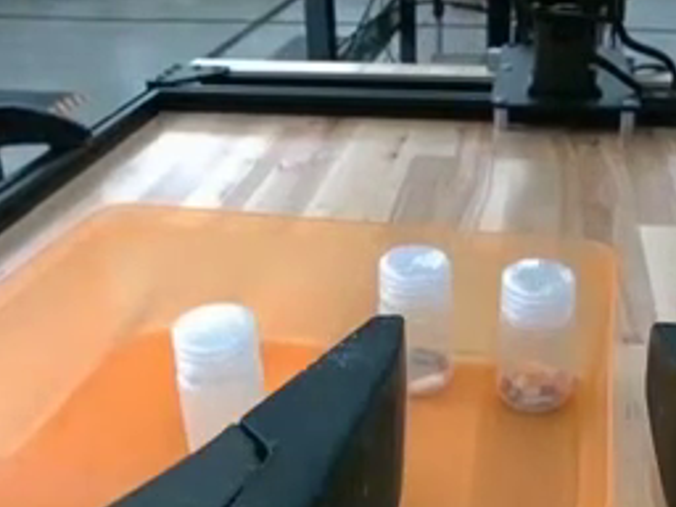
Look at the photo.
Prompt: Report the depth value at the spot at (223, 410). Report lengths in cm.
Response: That's 34.3 cm.

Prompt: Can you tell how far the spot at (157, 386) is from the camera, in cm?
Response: I'd say 42.0 cm.

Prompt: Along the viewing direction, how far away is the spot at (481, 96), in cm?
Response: That's 74.7 cm.

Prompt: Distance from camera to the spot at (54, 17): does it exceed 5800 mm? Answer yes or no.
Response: No

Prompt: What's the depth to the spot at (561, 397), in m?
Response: The camera is 0.375 m from the spot at (561, 397).

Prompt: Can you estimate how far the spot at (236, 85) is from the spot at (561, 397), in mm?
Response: Close to 534 mm.

